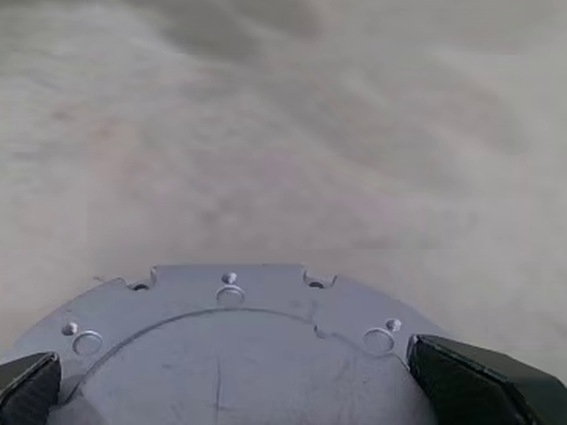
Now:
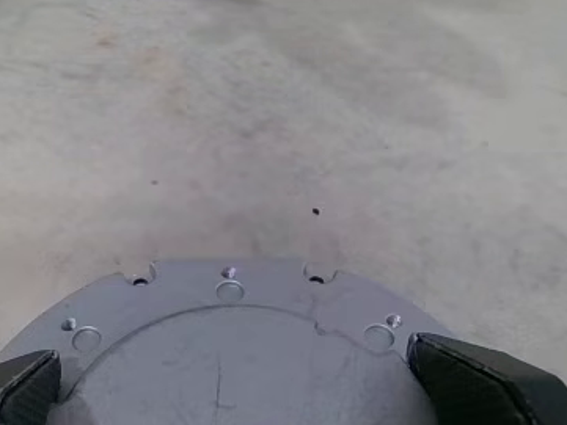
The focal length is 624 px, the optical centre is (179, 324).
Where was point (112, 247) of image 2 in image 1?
hidden
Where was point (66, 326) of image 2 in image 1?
moved
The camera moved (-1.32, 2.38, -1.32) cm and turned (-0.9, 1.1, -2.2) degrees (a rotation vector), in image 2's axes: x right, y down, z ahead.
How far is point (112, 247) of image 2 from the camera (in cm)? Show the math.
Match in image 1: hidden, so can't triangulate
Depth by eye ~ 15.8 cm
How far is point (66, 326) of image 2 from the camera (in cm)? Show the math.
Match in image 1: it moved, so can't triangulate
Depth by eye ~ 11.3 cm
